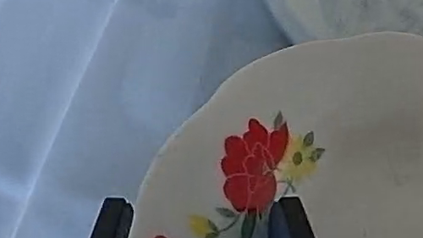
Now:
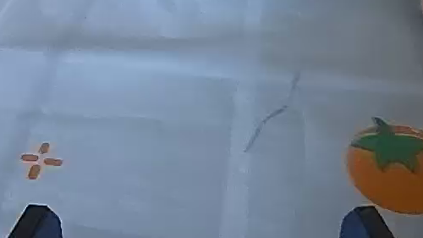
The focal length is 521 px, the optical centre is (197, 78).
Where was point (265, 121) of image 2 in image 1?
out of view
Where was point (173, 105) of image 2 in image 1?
out of view
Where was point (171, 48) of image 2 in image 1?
hidden
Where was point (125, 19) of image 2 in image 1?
hidden
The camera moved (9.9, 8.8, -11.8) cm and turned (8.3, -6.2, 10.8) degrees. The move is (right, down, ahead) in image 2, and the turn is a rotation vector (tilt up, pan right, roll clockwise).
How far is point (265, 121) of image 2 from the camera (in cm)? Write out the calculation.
In image 1: out of view, so can't triangulate
Estimated depth ≈ 24.7 cm
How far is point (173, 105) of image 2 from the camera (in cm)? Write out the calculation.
In image 1: out of view, so can't triangulate
Estimated depth ≈ 25.5 cm
